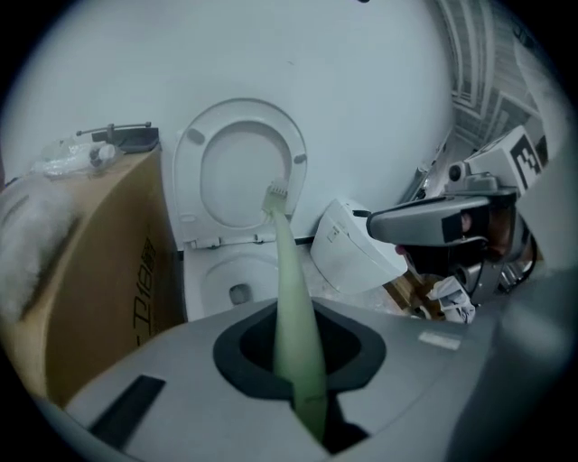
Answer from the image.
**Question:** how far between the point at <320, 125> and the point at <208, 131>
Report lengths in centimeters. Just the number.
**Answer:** 53.5

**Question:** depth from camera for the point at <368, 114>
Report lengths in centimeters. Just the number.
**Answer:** 58.3

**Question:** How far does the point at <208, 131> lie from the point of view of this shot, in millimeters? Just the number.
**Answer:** 220

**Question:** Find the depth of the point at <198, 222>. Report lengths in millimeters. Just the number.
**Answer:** 327

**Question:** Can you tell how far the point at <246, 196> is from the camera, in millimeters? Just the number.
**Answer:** 370

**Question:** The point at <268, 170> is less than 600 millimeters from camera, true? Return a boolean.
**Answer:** true

